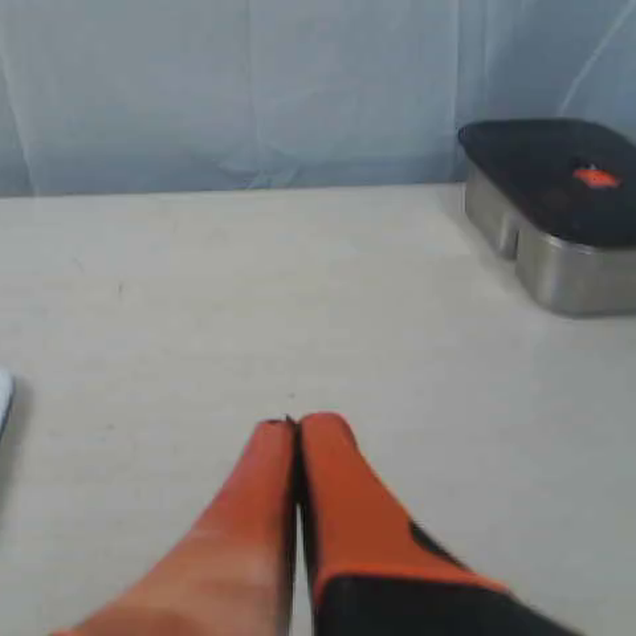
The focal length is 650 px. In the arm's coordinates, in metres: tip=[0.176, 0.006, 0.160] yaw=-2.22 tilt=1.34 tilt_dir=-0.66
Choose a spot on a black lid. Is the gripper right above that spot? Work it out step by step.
Black lid: at (588, 213)
Where the gripper would land: below the picture
Gap right in the picture ≈ 0.222 m
Gap up in the picture ≈ 0.349 m
Picture right, in the arm's axes = (cos(yaw), sin(yaw)) = (cos(-2.22), sin(-2.22)) = (-0.605, -0.797)
Picture up, in the arm's axes = (-sin(yaw), cos(yaw)) = (0.797, -0.605)
Move = gap right × picture right + gap up × picture up = 0.222 × (-0.605, -0.797) + 0.349 × (0.797, -0.605) = (0.144, -0.388) m
Goal = tip + move = (0.176, 0.006) + (0.144, -0.388) = (0.320, -0.382) m
Distance to move = √(0.144² + (-0.388)²) = 0.414 m
Lined up (within 0.02 m)? 0.414 ≥ 0.02, so no
